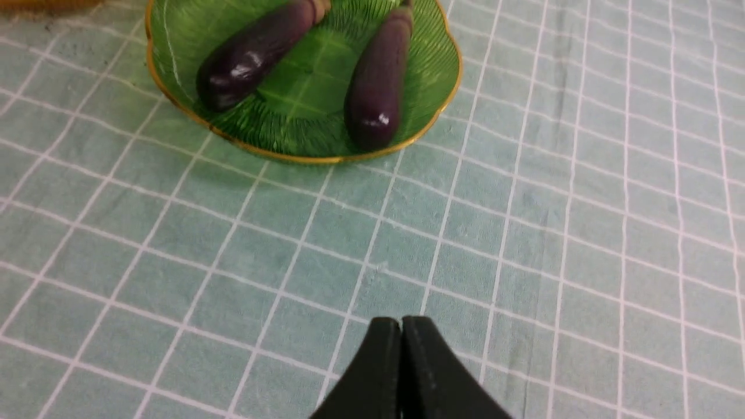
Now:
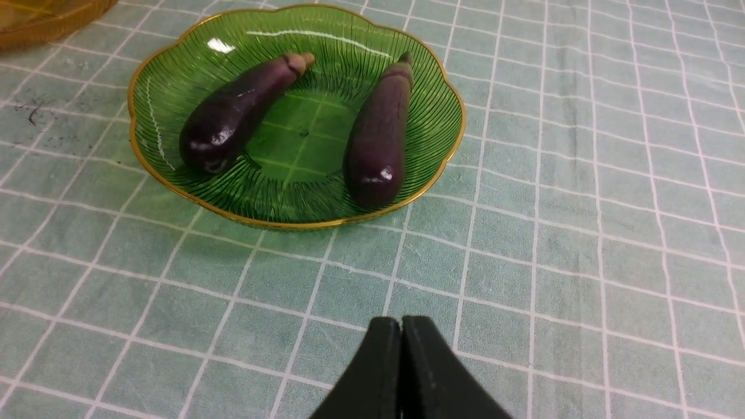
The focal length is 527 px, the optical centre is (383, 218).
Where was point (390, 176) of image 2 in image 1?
[387, 121]
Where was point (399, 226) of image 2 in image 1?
[390, 169]
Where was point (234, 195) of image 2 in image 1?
[240, 125]
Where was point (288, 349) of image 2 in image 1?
[283, 270]
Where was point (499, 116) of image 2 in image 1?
[494, 72]
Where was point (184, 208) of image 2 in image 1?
[194, 134]
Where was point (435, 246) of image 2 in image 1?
[421, 191]
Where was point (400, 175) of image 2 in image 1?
[396, 121]
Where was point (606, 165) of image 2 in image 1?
[586, 130]
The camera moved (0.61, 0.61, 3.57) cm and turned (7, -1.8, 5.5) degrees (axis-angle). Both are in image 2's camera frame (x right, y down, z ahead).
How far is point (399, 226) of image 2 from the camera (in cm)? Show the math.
In image 1: (390, 169)
Lens distortion: small
With the camera's turn undone = (390, 169) rotated by (-7, 1.8, -5.5) degrees = (405, 232)
Shift in x = 405 − 399 = 6 px, too small to triangulate
Depth ≈ 38.2 cm
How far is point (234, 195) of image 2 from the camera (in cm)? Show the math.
In image 1: (240, 125)
Lens distortion: small
With the camera's turn undone = (240, 125) rotated by (-7, 1.8, -5.5) degrees = (254, 204)
Shift in x = 254 − 234 = 20 px
Pixels from centre = 254 − 383 = -129 px
Depth = (focal length × move right − pixels from centre × move ahead) / shift = (527 × 0.61 − (-129) × 3.57) / 20 = (321.47 − (-460.53)) / 20 = 782 / 20 = 39.1 cm
